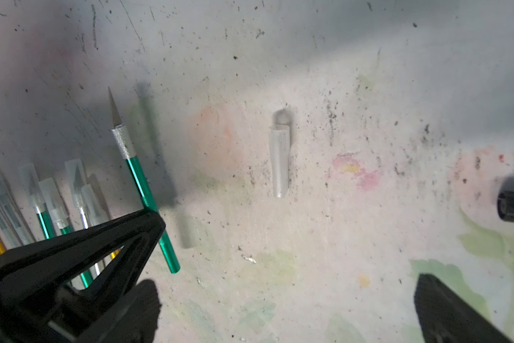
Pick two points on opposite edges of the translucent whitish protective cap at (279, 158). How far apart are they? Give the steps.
Actual size ≈ 4.6 cm
Opposite edges: (279, 124), (279, 197)
Size in pixels = 197 - 124 = 73 px
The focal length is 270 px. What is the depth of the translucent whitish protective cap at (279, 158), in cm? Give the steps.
Depth = focal length * actual size / size in pixels = 270 * 4.6 / 73 = 17.0 cm
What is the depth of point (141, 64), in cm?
19.0
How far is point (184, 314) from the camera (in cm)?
24.7
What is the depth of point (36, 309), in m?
0.127
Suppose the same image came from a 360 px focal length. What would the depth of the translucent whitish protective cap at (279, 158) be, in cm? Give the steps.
Depth = focal length * actual size / size in pixels = 360 * 4.6 / 73 = 22.7 cm
